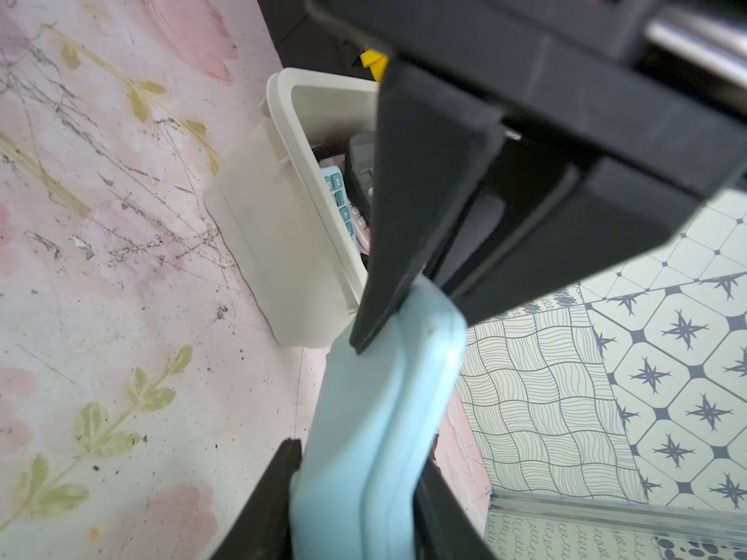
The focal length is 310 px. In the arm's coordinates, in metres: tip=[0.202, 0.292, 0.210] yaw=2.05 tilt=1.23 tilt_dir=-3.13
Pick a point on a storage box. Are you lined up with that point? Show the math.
Storage box: at (285, 228)
Going straight down, the gripper lands at: (107, 459)
Error right in the image ≈ 0.038 m
Error up in the image ≈ 0.148 m
Image right, in the arm's axes = (cos(yaw), sin(yaw)) = (cos(2.05), sin(2.05)) = (-0.461, 0.887)
Image up, in the arm's axes = (-sin(yaw), cos(yaw)) = (-0.887, -0.461)
Move = error right · image right + error up · image up = 0.038 · (-0.461, 0.887) + 0.148 · (-0.887, -0.461) = (-0.149, -0.035) m
Goal = tip + move = (0.202, 0.292) + (-0.149, -0.035) = (0.053, 0.257) m
Length of the move = √((-0.149)² + (-0.035)²) = 0.153 m
Lined up (within 0.02 m)? 0.153 ≥ 0.02, so no
